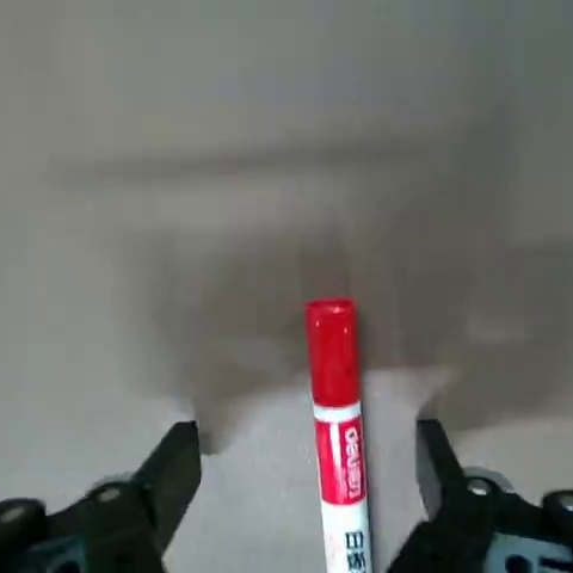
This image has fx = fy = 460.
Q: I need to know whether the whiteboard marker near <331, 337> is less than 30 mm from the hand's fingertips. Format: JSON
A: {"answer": false}
